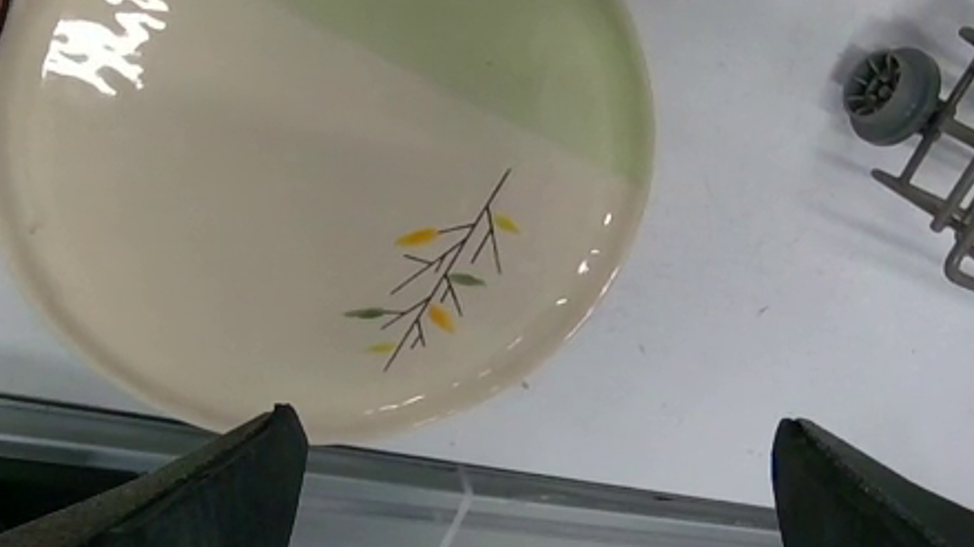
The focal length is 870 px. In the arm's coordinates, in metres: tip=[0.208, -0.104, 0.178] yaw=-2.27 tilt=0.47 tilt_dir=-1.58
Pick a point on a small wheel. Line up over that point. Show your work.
Small wheel: at (890, 89)
Where the gripper would land: (371, 118)
Offset right in the picture: about 0.177 m
Offset up in the picture: about -0.001 m
Picture right, in the arm's axes = (cos(yaw), sin(yaw)) = (cos(-2.27), sin(-2.27)) = (-0.644, -0.765)
Picture up, in the arm's axes = (-sin(yaw), cos(yaw)) = (0.765, -0.644)
Move = offset right * picture right + offset up * picture up = 0.177 * (-0.644, -0.765) + (-0.001) * (0.765, -0.644) = (-0.115, -0.135) m
Target = tip + move = (0.208, -0.104) + (-0.115, -0.135) = (0.093, -0.239) m
Distance to move = sqrt((-0.115)^2 + (-0.135)^2) = 0.177 m
Lined up before the move (within 0.02 m)? 0.177 >= 0.02, so no
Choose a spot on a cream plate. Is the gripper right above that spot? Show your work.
Cream plate: at (315, 118)
Where the gripper would land: (371, 118)
Offset right in the picture: about -0.018 m
Offset up in the picture: about 0.002 m
Picture right, in the arm's axes = (cos(yaw), sin(yaw)) = (cos(-2.27), sin(-2.27)) = (-0.644, -0.765)
Picture up, in the arm's axes = (-sin(yaw), cos(yaw)) = (0.765, -0.644)
Move = offset right * picture right + offset up * picture up = -0.018 * (-0.644, -0.765) + 0.002 * (0.765, -0.644) = (0.013, 0.012) m
Target = tip + move = (0.208, -0.104) + (0.013, 0.012) = (0.221, -0.092) m
Distance to move = sqrt(0.013^2 + 0.012^2) = 0.018 m
Lined up (within 0.02 m)? 0.018 < 0.02, so yes
